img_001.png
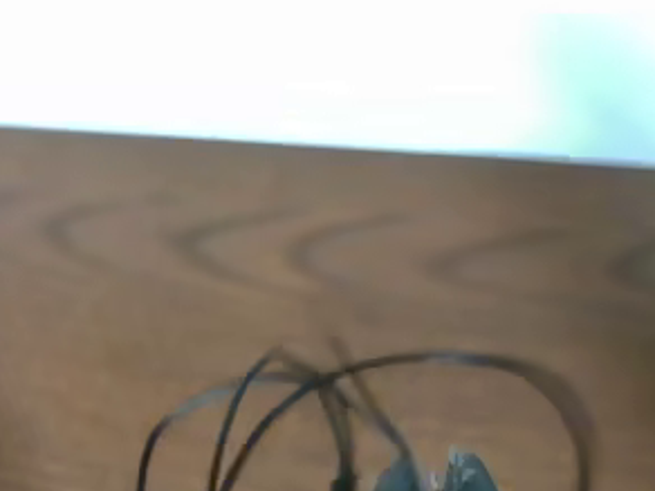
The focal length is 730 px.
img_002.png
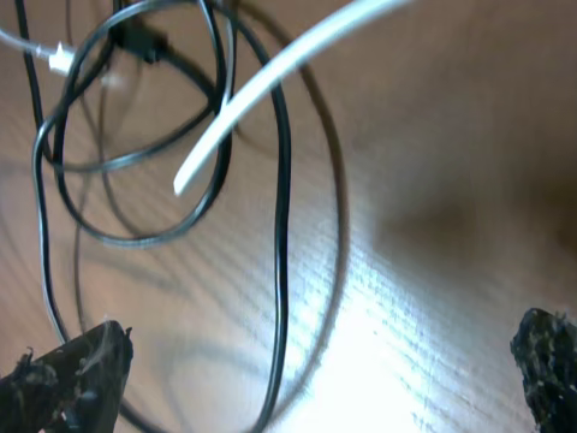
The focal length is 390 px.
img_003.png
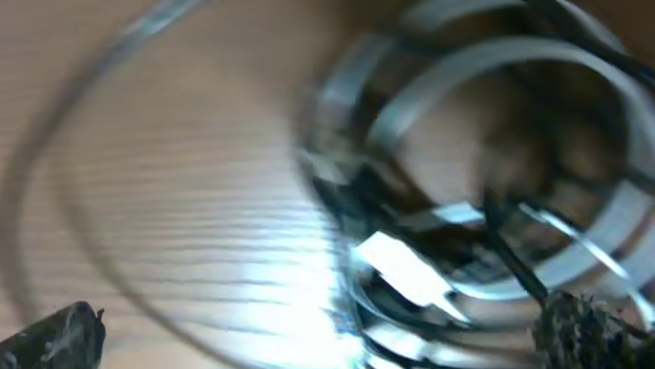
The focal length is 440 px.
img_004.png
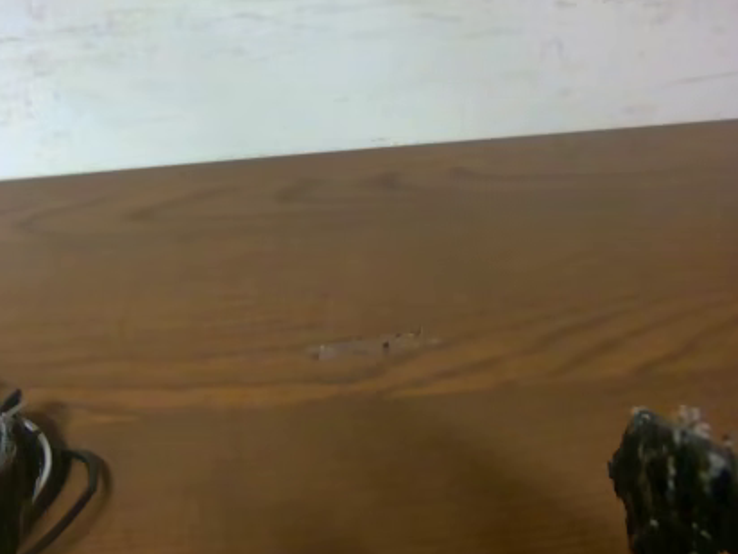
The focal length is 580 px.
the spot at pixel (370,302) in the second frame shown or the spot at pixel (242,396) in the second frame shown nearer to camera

The spot at pixel (370,302) in the second frame shown.

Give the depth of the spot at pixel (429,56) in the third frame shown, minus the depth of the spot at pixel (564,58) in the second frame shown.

0.034 meters.

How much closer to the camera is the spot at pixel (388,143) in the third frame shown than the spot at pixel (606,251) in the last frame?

0.289 meters.

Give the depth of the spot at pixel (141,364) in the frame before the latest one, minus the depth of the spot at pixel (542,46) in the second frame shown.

0.081 meters.

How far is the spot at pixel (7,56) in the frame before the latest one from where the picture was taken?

About 0.180 meters.

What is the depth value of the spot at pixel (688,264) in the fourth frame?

About 0.433 meters.

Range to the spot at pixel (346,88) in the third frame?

About 0.157 meters.

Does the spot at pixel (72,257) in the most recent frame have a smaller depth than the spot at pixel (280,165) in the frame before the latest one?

No.

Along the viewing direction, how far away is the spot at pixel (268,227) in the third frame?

About 0.174 meters.

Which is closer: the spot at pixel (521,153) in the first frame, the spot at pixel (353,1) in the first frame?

The spot at pixel (353,1) in the first frame.

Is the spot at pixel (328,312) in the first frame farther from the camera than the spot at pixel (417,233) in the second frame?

Yes.

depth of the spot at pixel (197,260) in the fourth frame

About 0.445 meters.

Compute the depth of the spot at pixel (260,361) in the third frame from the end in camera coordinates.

About 0.176 meters.

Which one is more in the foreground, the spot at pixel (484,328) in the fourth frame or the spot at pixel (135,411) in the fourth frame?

The spot at pixel (135,411) in the fourth frame.

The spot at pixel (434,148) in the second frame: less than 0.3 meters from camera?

Yes.

